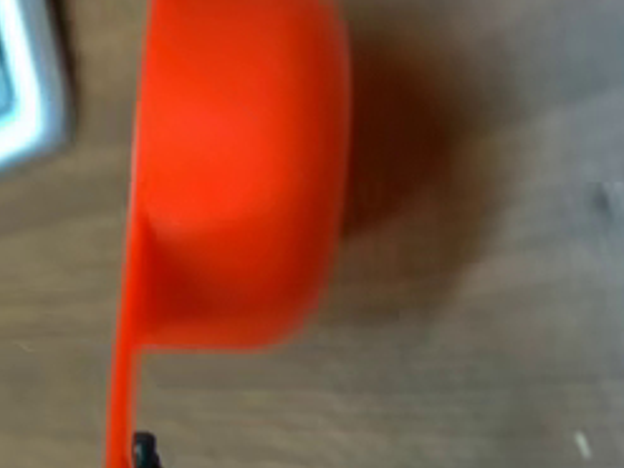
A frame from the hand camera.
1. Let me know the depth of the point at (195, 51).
4.7 inches.
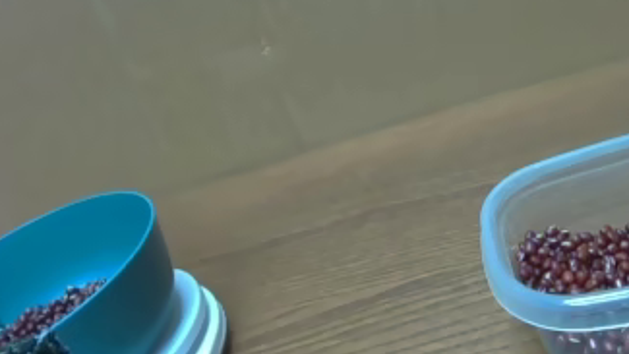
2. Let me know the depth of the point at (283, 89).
25.1 inches.
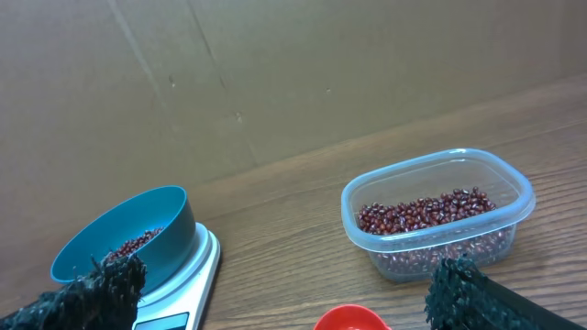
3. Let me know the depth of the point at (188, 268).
14.1 inches.
